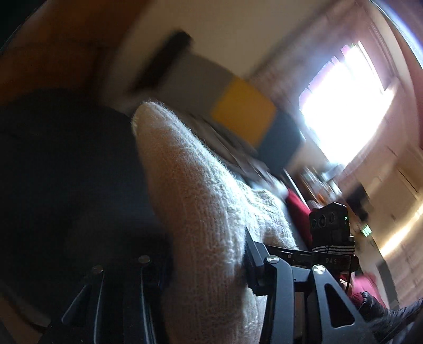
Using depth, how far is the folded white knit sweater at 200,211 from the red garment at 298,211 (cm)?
Somewhere around 67.7 cm.
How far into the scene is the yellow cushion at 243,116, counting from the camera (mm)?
It's about 999 mm away.
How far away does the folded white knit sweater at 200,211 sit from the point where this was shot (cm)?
Somewhere near 9.1 cm.
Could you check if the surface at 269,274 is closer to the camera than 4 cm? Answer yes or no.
no
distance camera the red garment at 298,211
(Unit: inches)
It's about 24.6 in away.
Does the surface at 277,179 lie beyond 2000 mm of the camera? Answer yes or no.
no
